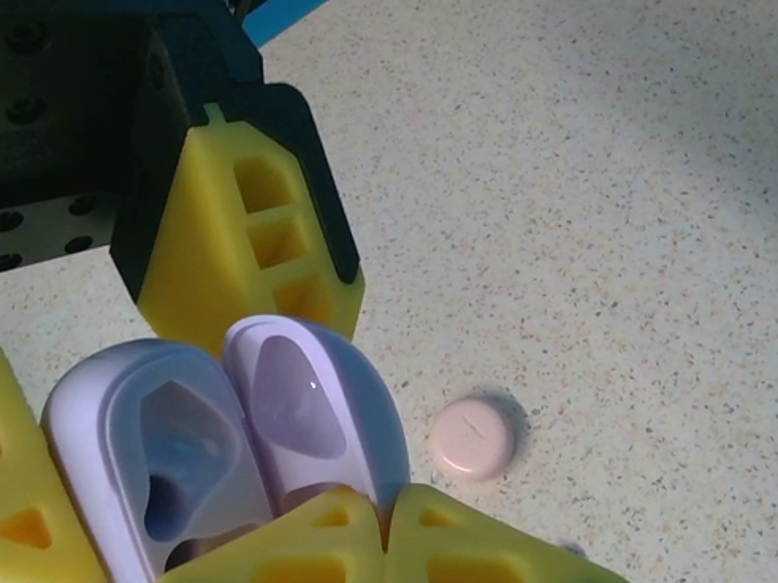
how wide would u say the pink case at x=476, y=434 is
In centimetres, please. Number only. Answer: 4.8
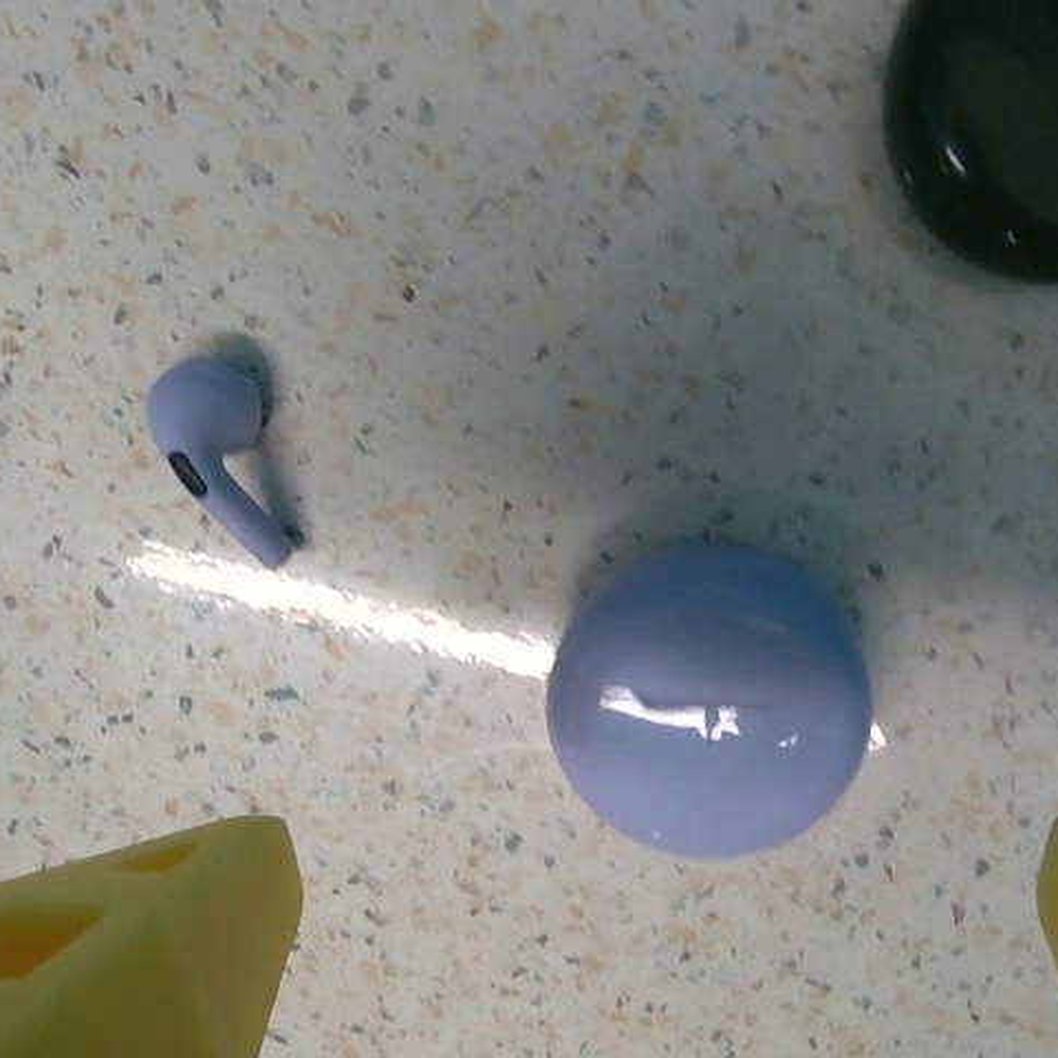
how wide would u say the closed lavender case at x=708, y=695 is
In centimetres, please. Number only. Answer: 4.8
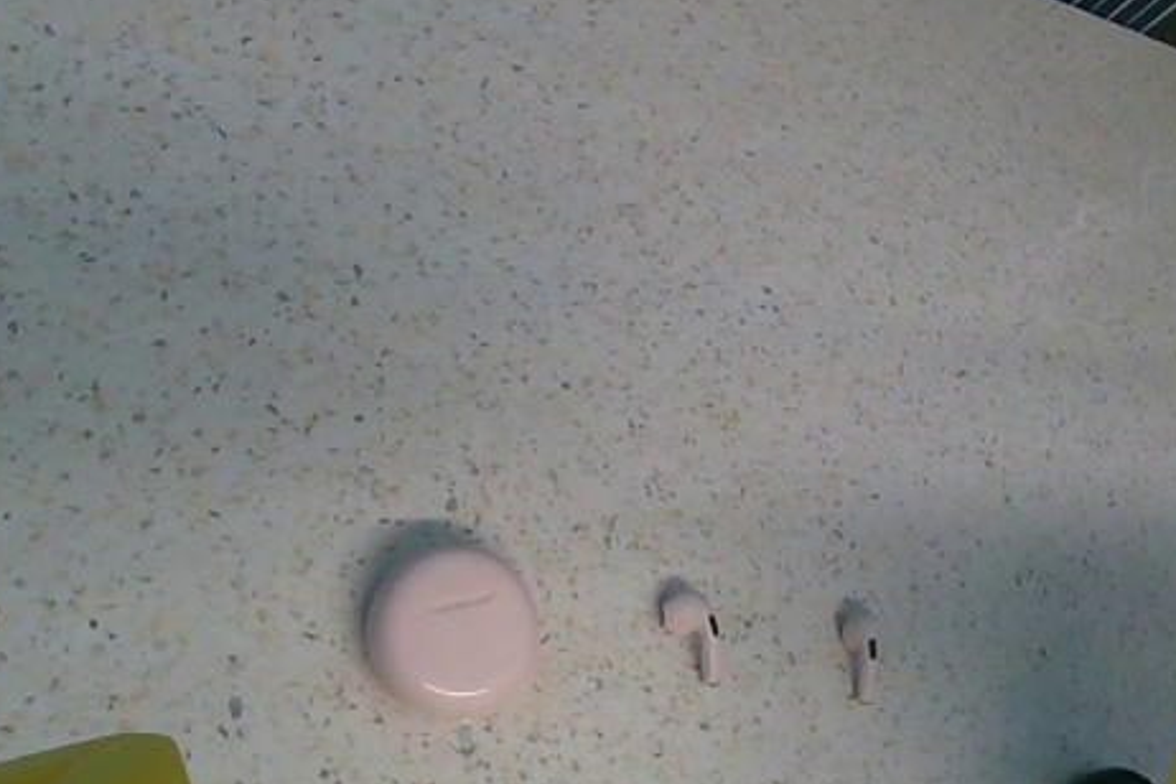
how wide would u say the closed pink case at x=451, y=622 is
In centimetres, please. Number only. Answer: 5.0
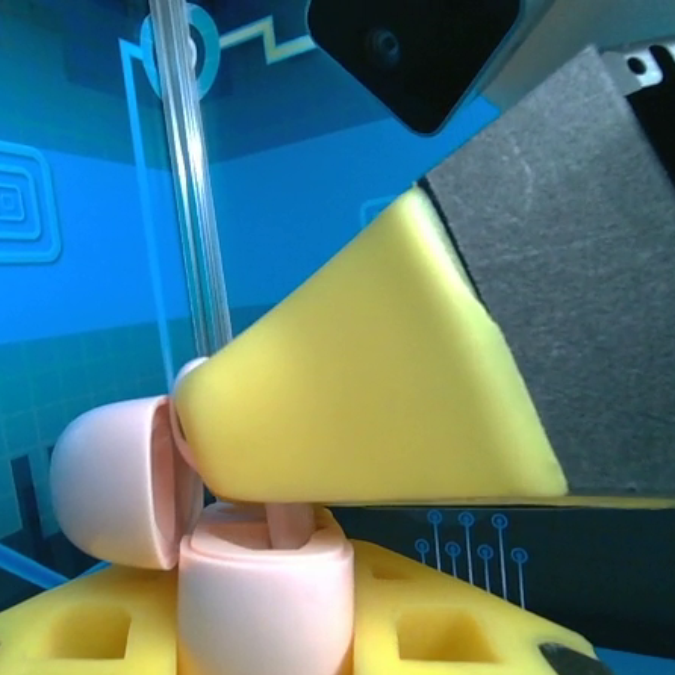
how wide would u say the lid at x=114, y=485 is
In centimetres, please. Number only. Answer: 1.7
